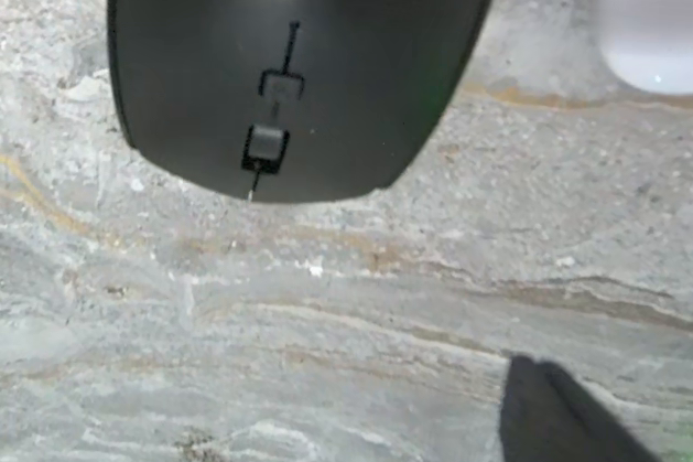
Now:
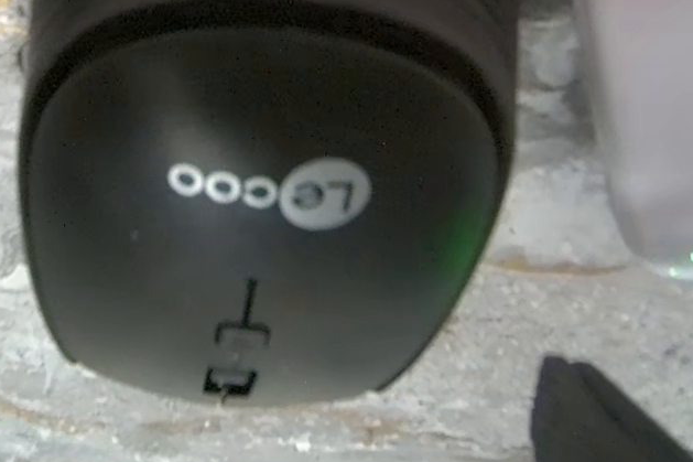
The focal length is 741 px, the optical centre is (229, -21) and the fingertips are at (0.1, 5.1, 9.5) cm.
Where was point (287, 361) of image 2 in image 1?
[314, 121]
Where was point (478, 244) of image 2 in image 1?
[476, 10]
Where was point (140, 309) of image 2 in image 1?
[198, 63]
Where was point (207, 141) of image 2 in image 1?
out of view
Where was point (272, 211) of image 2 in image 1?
out of view
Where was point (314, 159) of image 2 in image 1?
out of view
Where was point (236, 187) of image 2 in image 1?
out of view
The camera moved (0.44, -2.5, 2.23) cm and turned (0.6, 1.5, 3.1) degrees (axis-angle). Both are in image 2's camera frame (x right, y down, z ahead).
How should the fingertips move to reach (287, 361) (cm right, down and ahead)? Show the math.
In image 1: (314, 121)
Lens distortion: small
Without the rotation = (314, 121) rotated by (-0.6, -1.5, -3.1) degrees = (302, 124)
Shift in y = 124 - 361 = -237 px
Pixels from centre = 124 - (-21) = 145 px
Depth = (focal length · move down - pixels from centre · move ahead) / shift = (741 · (-2.5) - 145 · 2.23) / (-237) = (-1852.5 - 323.35) / (-237) = -2175.85 / (-237) = 9.2 cm
Right of the camera ≈ 0.7 cm
Down from the camera ≈ 4.4 cm
From the fingertips = (right, down, depth) - fingertips = (0.7, 4.4, 9.2) - (0.1, 5.1, 9.5) = (0.6, -0.7, -0.3) cm
Between the fingers? yes
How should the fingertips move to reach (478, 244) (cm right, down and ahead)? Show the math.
In image 1: (476, 10)
Lens distortion: small
Without the rotation = (476, 10) rotated by (-0.6, -1.5, -3.1) degrees = (456, 5)
Shift in y = 5 - 244 = -239 px
Pixels from centre = 5 - (-21) = 26 px
Depth = (focal length · move down - pixels from centre · move ahead) / shift = (741 · (-2.5) - 26 · 2.23) / (-239) = (-1852.5 - 57.98) / (-239) = -1910.48 / (-239) = 8.0 cm
Right of the camera ≈ 2.7 cm
Down from the camera ≈ 2.7 cm
From the fingertips = (right, down, depth) - fingertips = (2.7, 2.7, 8.0) - (0.1, 5.1, 9.5) = (2.6, -2.4, -1.5) cm
Between the fingers? no
